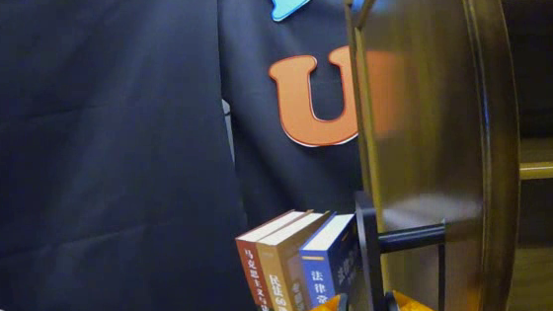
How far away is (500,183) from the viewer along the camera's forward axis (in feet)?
0.282

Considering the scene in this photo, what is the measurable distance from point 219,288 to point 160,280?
0.200m

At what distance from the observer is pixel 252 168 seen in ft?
3.159

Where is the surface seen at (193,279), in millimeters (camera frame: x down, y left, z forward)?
(408, 272, 861)

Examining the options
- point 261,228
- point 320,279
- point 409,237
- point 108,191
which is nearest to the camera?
point 409,237

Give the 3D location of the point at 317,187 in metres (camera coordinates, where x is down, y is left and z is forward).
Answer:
(0.101, -0.114, 0.878)

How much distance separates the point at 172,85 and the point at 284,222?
21.89 inches

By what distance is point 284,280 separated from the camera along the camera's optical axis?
0.423 m

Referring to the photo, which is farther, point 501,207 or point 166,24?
point 166,24

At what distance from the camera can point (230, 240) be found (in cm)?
94.0

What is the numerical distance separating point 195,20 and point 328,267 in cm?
83.1

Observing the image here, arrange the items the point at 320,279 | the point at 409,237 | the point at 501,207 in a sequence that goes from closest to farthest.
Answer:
the point at 501,207 < the point at 409,237 < the point at 320,279

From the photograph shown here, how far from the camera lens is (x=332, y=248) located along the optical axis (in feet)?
1.275

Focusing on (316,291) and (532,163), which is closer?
(532,163)

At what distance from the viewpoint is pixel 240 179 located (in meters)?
0.974

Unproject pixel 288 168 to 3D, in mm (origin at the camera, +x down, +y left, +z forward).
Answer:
(41, -35, 902)

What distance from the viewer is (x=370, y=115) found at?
0.313 m

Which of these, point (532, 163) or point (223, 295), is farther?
point (223, 295)

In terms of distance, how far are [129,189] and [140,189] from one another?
3.1 centimetres

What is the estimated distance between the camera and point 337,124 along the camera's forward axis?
806mm

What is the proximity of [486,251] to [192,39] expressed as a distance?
92.5cm

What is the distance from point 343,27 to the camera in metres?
0.758
